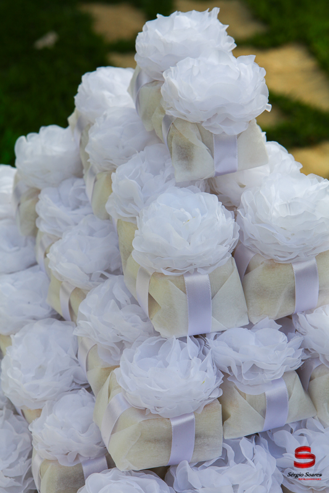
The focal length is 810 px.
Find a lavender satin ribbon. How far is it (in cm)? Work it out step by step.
Location: (276, 405)
Edges: (273, 427), (281, 377)
Size in the image = √((281 - 273)² + (427 - 377)²) = 51 px
Physical size ≈ 3.2 cm
Depth = focal length · physical size / size in the image = 810 · 3.2 / 51 = 50.8 cm
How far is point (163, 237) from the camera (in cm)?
46.1
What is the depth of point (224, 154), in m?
0.495
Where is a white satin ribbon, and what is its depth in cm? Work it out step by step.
Location: (305, 285)
Edges: (304, 310), (308, 259)
Size in the image = √((308 - 304)² + (310 - 259)²) = 51 px
Physical size ≈ 3.2 cm
Depth = focal length · physical size / size in the image = 810 · 3.2 / 51 = 50.8 cm
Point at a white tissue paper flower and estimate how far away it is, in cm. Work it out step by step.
Location: (216, 91)
Edges: (161, 87), (267, 95)
Size in the image = √((267 - 161)² + (95 - 87)²) = 106 px
Physical size ≈ 6.4 cm
Depth = focal length · physical size / size in the image = 810 · 6.4 / 106 = 48.9 cm
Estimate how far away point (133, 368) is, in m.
0.478
